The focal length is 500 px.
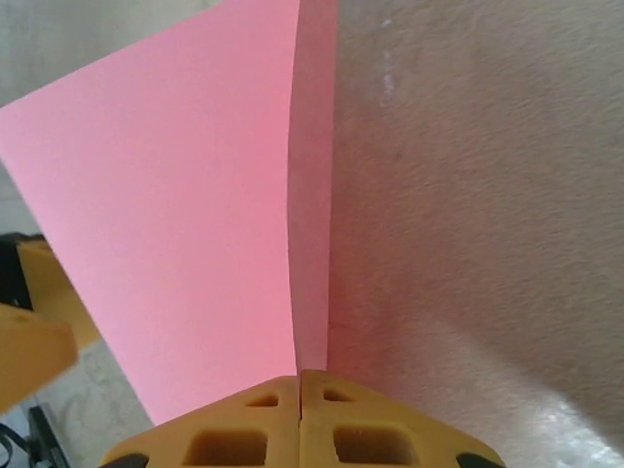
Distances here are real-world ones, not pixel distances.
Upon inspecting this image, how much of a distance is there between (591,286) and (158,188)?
0.342 feet

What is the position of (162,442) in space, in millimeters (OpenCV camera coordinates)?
(-20, 28, 67)

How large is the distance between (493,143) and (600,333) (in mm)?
39

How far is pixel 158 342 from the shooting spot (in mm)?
143

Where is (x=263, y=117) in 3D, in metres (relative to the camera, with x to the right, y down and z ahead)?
(-0.012, -0.029, 0.121)

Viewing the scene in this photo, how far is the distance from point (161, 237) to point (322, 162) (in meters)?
0.050

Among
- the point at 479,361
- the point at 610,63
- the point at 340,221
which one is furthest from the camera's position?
the point at 340,221

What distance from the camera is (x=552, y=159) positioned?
0.289 feet

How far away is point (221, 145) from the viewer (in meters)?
0.126

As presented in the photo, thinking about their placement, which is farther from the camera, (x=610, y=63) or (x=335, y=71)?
(x=335, y=71)

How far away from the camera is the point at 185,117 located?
0.422 feet

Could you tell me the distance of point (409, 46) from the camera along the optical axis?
10.7cm

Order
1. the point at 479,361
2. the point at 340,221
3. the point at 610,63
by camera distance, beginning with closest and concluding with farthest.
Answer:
the point at 610,63 < the point at 479,361 < the point at 340,221

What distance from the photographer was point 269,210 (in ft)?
0.409

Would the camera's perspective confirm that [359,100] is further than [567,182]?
Yes

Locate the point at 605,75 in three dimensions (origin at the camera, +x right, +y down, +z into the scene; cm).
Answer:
(4.7, -2.6, 8.0)

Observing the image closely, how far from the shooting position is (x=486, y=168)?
0.322 ft

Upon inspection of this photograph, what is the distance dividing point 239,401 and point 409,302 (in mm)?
53

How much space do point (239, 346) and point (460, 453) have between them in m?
0.080

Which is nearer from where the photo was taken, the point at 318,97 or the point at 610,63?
the point at 610,63

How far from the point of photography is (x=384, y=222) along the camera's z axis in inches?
4.73

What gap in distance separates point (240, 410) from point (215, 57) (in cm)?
8.7

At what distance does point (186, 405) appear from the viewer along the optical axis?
14.4 centimetres
